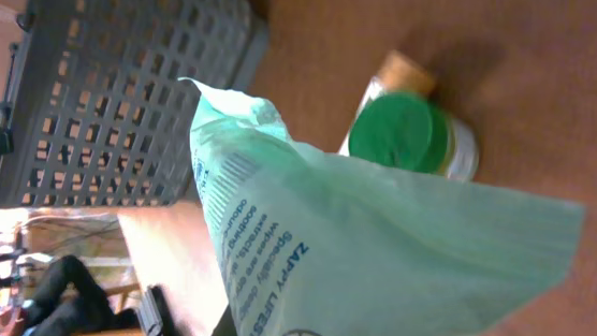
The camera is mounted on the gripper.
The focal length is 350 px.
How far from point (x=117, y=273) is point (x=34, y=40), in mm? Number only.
2307
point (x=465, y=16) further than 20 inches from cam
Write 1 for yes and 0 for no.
0
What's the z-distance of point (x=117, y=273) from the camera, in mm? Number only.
2267
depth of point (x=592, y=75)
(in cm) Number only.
23.4
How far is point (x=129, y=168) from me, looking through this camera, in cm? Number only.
47.8
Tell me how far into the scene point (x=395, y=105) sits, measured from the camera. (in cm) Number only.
24.0
